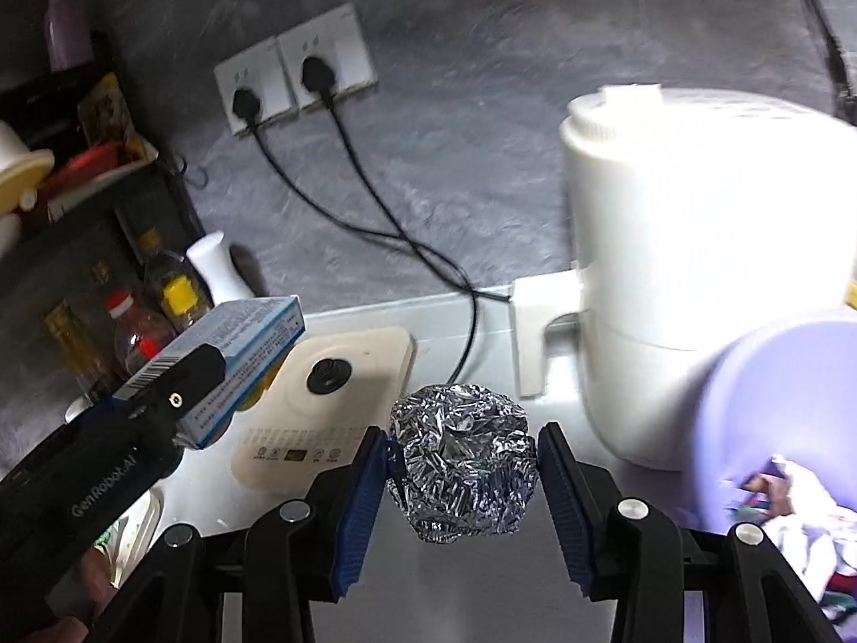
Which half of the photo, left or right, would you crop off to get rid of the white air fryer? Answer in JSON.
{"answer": "right"}
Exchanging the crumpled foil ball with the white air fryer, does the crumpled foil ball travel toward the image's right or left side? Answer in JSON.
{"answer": "right"}
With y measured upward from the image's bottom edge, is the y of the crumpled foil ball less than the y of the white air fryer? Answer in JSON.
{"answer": "yes"}
